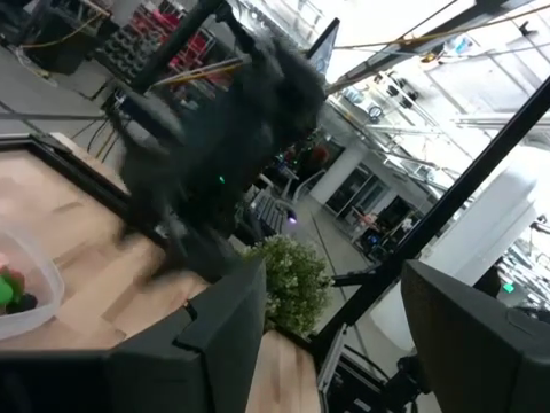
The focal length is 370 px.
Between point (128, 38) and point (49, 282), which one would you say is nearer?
point (49, 282)

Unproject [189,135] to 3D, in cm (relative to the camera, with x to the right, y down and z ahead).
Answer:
(-6.9, -5.8, 30.9)

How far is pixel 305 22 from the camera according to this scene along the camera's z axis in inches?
189.27

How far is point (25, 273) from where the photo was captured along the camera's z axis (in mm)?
444

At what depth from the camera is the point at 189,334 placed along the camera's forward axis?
6.3cm

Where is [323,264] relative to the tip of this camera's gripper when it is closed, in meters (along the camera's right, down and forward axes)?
(0.069, 0.082, 0.541)

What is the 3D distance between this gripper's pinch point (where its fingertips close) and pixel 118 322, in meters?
0.49

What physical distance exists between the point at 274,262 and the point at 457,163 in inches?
196.68

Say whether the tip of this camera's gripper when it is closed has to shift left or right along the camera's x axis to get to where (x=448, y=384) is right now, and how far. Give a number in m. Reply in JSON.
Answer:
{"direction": "right", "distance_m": 0.019}

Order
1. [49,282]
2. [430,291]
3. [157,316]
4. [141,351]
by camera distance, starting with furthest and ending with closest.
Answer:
[157,316], [49,282], [430,291], [141,351]

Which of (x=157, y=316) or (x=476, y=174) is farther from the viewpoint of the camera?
(x=476, y=174)

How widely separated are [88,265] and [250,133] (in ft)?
1.35

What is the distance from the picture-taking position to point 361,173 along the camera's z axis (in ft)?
17.21

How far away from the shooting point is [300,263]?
0.62m

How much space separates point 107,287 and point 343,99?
16.761 ft

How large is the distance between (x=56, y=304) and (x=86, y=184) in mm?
393

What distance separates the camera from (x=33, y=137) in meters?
0.75

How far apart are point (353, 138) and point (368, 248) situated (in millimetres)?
1584

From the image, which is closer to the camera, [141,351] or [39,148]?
[141,351]

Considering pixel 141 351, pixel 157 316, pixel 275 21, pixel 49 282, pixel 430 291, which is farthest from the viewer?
pixel 275 21

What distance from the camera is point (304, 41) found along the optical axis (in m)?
4.82

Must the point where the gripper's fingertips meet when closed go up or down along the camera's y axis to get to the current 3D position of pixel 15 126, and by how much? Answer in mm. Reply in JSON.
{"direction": "up", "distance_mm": 562}

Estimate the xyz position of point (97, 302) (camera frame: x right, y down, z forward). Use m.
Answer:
(-0.245, 0.133, 0.530)

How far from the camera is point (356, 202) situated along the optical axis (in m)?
5.27

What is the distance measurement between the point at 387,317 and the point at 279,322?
3.57m

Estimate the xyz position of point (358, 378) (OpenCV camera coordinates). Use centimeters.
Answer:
(19.6, 40.3, 85.5)

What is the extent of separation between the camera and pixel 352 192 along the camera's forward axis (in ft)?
17.32
